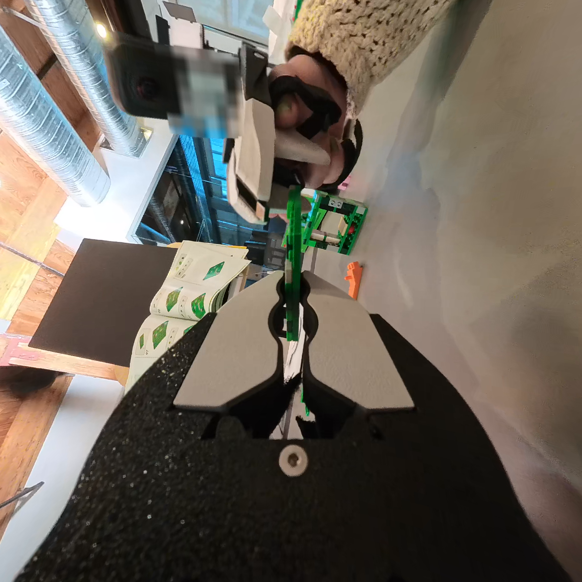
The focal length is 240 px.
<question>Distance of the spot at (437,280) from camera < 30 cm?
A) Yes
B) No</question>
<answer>A</answer>
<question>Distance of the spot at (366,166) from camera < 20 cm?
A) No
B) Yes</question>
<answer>A</answer>
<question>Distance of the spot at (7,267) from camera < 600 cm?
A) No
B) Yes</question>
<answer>B</answer>
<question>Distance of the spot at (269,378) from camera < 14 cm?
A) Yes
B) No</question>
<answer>A</answer>
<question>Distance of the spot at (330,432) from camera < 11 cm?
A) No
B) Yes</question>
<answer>A</answer>
